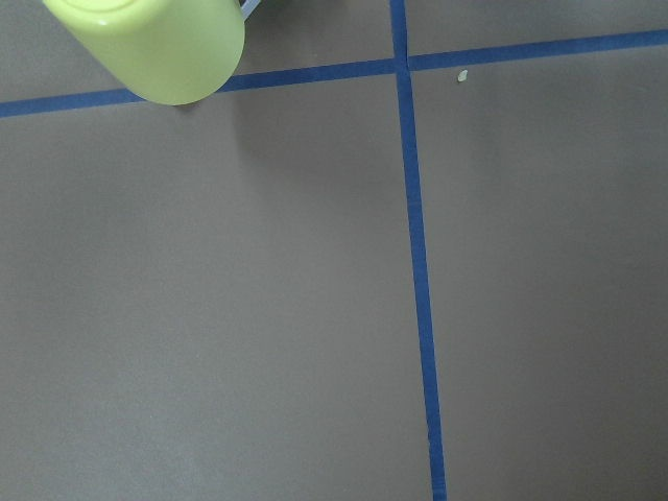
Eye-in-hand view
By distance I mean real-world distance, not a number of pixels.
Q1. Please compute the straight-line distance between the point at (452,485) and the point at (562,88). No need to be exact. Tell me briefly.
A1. Looks like 285 millimetres.

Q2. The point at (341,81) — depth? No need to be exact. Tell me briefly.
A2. 325 millimetres or so.

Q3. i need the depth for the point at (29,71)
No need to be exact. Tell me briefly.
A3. Close to 330 millimetres.

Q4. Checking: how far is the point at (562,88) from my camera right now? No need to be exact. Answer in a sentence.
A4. The camera is 321 millimetres from the point at (562,88).

